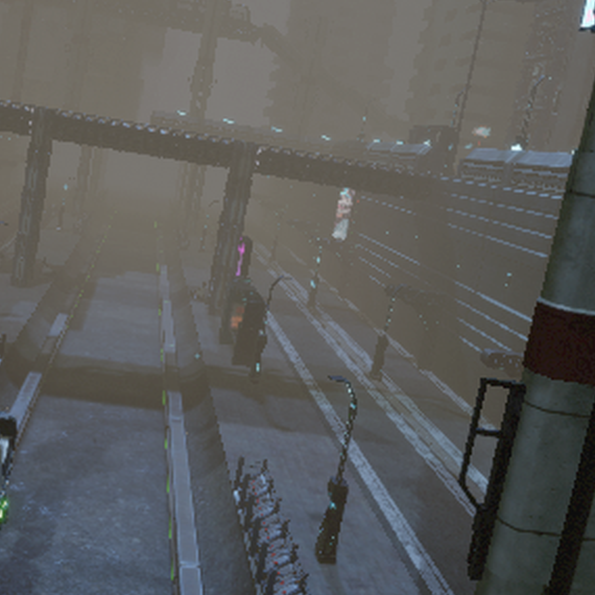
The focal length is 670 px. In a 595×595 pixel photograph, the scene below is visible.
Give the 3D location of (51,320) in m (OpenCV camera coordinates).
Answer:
(-15.56, 1.36, 40.48)

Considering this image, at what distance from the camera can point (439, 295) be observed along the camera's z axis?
141 feet

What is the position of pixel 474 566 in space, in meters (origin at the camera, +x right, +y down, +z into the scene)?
(2.78, 4.33, 12.33)

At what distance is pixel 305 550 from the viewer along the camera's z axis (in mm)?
22009

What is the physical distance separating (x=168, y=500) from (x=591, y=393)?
17.1m

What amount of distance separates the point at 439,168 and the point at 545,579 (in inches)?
1637

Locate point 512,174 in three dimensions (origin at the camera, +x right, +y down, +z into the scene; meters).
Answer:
(11.44, -7.01, 38.33)

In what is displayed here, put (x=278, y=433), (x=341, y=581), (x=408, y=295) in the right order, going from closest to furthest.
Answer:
(x=341, y=581)
(x=278, y=433)
(x=408, y=295)

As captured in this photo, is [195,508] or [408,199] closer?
[195,508]

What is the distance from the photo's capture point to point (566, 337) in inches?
443

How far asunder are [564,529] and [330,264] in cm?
5583

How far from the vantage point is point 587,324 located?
11.3 metres

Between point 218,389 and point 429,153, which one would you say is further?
point 429,153

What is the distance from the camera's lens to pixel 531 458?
11.7m

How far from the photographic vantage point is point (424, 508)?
26.6 m

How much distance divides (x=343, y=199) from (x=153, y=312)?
25844 millimetres

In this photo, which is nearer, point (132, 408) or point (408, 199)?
point (132, 408)

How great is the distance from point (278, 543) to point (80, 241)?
49246 mm

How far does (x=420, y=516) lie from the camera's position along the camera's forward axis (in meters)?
25.9

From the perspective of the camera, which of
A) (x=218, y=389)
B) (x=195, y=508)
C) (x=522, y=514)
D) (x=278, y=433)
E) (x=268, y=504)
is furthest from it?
(x=218, y=389)

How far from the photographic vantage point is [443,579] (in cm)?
2246

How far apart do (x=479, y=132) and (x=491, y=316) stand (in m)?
38.0

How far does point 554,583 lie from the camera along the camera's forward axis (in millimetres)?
12309
